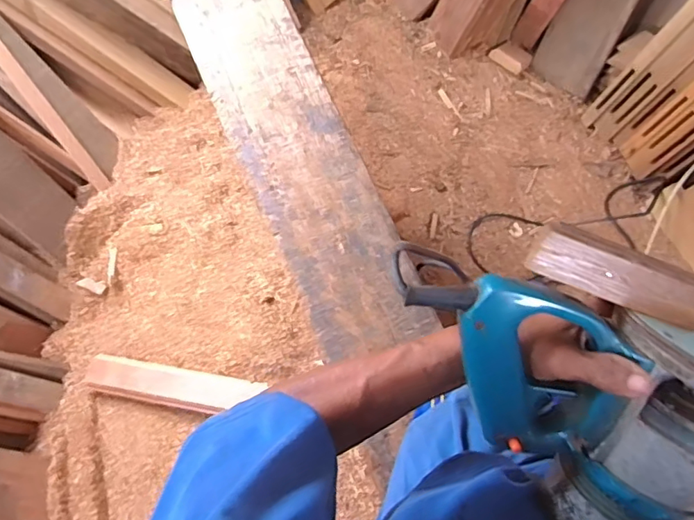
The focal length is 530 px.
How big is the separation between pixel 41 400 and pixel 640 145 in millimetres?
1448

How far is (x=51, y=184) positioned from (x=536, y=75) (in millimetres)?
1279

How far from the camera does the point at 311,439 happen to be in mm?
376

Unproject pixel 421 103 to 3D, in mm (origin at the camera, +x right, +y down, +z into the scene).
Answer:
(216, -444, 1489)

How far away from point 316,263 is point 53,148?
679 mm

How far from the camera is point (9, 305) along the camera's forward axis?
1.025m

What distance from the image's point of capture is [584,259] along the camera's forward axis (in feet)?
1.207

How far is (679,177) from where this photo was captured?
125.8 centimetres

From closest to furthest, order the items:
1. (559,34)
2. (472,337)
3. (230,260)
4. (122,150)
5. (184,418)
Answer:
(472,337) < (184,418) < (230,260) < (122,150) < (559,34)

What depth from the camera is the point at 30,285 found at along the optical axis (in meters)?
1.052

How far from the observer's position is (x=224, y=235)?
3.622 ft

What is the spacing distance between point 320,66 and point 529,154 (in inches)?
24.69

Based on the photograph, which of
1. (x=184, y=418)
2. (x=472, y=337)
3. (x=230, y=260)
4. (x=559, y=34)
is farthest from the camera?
(x=559, y=34)

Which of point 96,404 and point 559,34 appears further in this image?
point 559,34

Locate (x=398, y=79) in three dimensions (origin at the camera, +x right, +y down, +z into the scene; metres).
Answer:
(0.151, -0.514, 1.499)

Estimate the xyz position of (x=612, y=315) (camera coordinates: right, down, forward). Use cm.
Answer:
(21.0, 4.3, 40.2)

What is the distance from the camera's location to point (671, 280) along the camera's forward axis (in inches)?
14.52

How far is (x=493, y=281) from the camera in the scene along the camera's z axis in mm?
371

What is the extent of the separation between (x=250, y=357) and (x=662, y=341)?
72.9cm

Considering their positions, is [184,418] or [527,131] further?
[527,131]

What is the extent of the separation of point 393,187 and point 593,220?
54.0cm

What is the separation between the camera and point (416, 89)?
4.914 ft

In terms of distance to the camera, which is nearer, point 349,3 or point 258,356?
point 258,356
